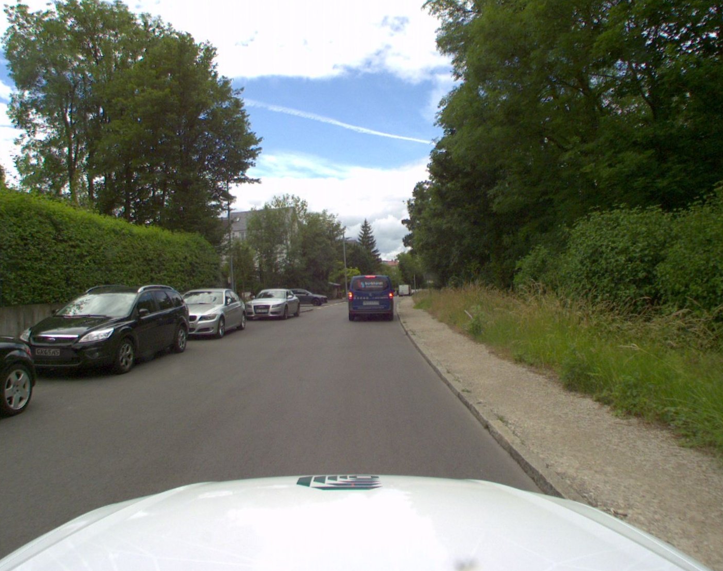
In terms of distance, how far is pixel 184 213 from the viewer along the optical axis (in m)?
23.8

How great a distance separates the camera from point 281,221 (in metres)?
50.7

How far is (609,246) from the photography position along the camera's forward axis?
9010mm

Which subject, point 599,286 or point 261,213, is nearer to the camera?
point 599,286

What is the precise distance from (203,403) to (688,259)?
684cm

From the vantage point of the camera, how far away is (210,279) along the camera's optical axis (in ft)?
75.9

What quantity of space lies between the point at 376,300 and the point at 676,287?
13.3 metres

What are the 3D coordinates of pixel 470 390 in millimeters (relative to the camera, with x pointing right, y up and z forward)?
(1446, -1411, 6940)

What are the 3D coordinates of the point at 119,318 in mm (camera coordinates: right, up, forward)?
(-4341, -583, 8724)

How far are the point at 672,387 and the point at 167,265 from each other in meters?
17.1

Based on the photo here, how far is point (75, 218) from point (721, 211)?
565 inches

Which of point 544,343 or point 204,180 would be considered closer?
point 544,343

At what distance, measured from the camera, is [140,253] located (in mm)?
16540

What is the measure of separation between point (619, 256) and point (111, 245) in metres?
13.4

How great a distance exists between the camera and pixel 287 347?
39.7ft

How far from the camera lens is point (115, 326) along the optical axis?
8.49 metres

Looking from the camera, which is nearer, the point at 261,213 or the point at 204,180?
the point at 204,180

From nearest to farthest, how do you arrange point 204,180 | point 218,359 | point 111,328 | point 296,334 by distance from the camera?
point 111,328
point 218,359
point 296,334
point 204,180

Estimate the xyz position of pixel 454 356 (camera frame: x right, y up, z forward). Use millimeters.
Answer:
(1773, -1367, 9945)

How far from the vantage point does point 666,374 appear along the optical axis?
5.39m

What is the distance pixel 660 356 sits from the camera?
5.71m

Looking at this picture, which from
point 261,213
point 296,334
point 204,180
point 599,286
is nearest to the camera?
point 599,286

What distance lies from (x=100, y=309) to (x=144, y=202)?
1776 cm
